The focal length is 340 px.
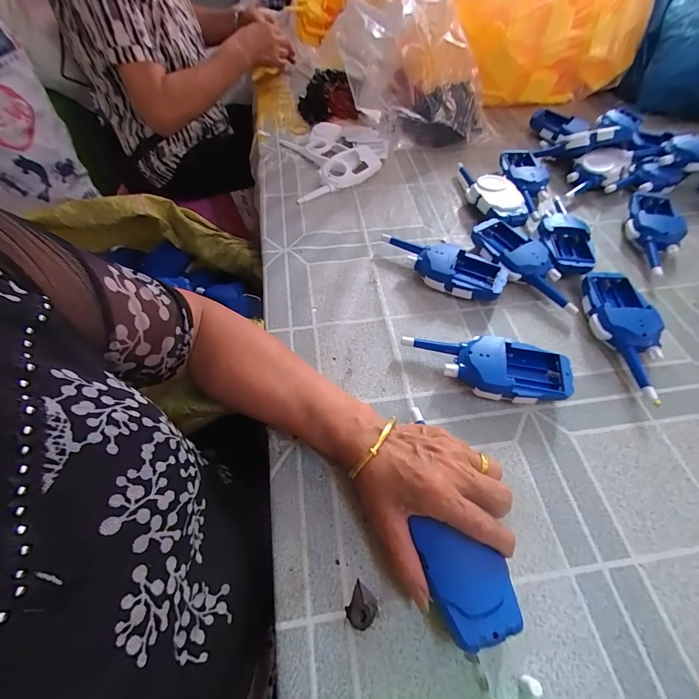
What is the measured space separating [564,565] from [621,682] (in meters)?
0.070

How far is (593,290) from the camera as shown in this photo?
381 mm

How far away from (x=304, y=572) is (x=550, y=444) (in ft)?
0.808

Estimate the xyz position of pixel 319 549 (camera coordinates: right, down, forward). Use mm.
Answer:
(-24, 162, 273)

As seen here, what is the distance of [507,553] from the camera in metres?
0.243

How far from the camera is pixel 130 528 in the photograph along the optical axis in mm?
188

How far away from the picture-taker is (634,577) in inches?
10.30

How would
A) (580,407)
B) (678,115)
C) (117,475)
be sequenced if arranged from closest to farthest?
(117,475) < (580,407) < (678,115)

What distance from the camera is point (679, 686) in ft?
0.751

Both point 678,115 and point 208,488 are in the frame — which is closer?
point 208,488

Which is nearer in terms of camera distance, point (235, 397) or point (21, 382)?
point (21, 382)

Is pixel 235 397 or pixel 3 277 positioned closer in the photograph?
pixel 3 277

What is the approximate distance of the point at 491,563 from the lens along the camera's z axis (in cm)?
24.3

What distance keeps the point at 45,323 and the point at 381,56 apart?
526mm

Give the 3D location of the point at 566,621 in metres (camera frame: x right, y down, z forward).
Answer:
(0.160, 0.201, 0.249)

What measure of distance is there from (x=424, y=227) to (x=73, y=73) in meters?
0.743

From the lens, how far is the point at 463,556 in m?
0.244

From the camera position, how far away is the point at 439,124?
528mm

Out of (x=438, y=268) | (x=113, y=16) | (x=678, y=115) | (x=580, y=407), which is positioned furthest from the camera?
(x=678, y=115)

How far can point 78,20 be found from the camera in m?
0.500

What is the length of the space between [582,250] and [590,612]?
1.281 ft

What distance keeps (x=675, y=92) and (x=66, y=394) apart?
0.885m

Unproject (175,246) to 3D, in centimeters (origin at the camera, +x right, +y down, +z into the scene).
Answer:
(-27.9, -16.6, 54.1)
